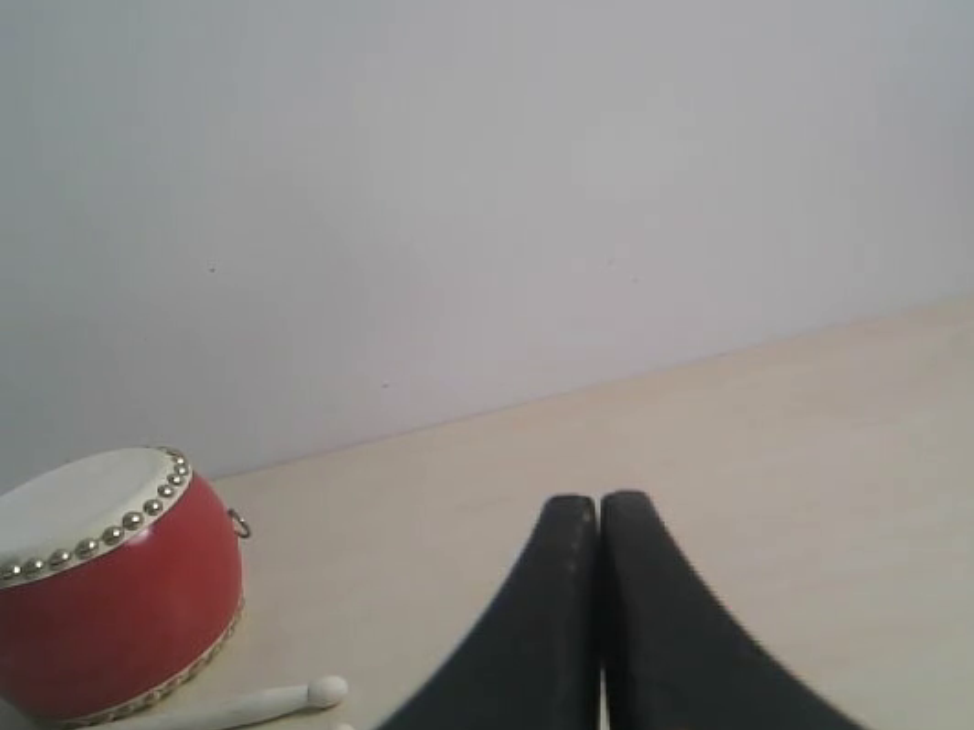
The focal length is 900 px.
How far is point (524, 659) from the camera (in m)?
0.078
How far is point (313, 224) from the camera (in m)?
0.629
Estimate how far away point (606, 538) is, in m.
0.102
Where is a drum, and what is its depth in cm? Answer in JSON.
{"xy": [110, 584], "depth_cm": 44.4}
